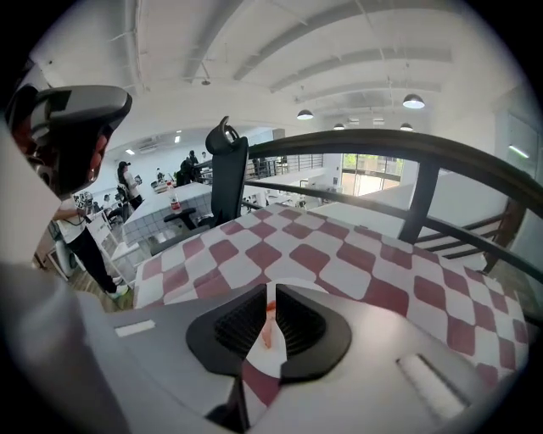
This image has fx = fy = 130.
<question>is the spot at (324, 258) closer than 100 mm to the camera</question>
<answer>No</answer>
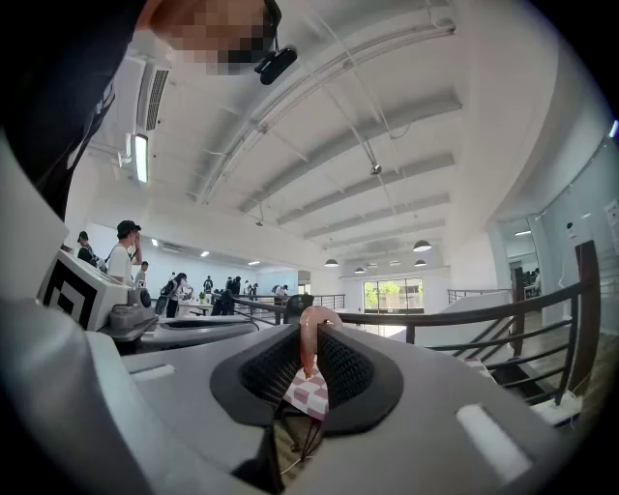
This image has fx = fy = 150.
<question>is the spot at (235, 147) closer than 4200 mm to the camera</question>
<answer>Yes</answer>
